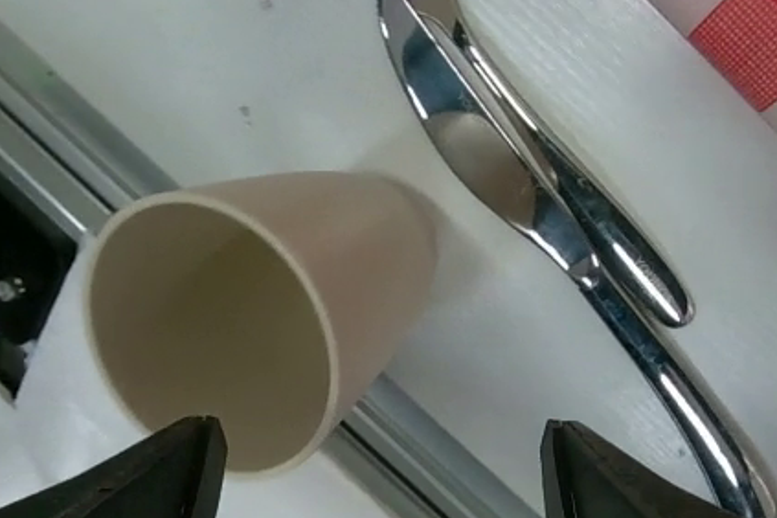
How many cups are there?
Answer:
There is one cup.
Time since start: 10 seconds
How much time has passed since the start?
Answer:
10 seconds have passed since the start.
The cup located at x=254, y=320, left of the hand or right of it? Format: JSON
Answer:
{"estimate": "left"}
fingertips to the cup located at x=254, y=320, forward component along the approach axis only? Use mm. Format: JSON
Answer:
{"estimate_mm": 80}
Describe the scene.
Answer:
A beige cup lies on its side on a pale surface, with its open end facing the camera. Shiny metal cutlery lies nearby, and dark gripper fingers show at the bottom edge. A red and white patterned area is visible in the top right corner.
